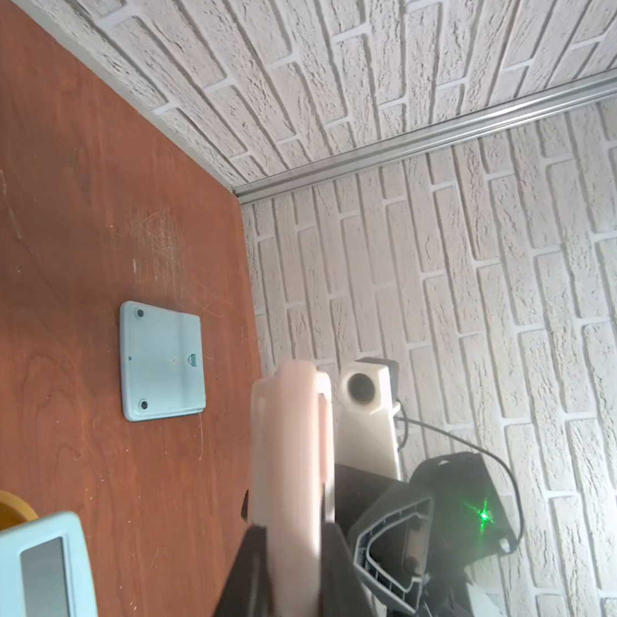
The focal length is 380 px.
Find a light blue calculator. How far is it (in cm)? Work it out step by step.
Position in the image: (163, 361)
Edges: (159, 307), (165, 417)
Apparent span = √((165 - 159)² + (417 - 307)²) = 110 px
True span ≈ 11.7 cm
Distance = focal length × true span / apparent span = 380 × 11.7 / 110 = 40.4 cm
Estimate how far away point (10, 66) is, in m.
0.319
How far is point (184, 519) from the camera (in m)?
0.447
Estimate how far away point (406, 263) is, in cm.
72.2
